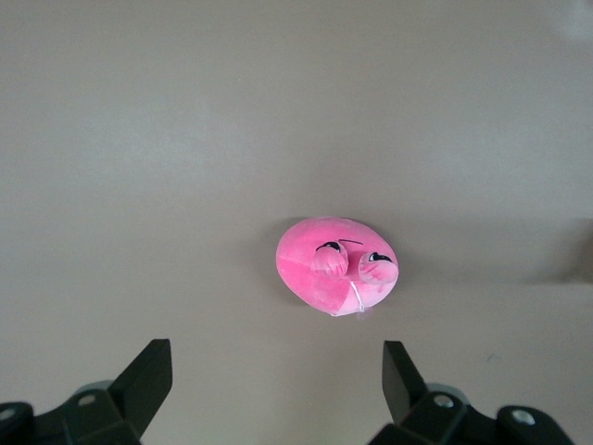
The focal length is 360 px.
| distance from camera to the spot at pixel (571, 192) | 0.634 meters. |
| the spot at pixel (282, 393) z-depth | 0.676 meters. |
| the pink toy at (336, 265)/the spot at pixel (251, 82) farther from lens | The spot at pixel (251, 82). |
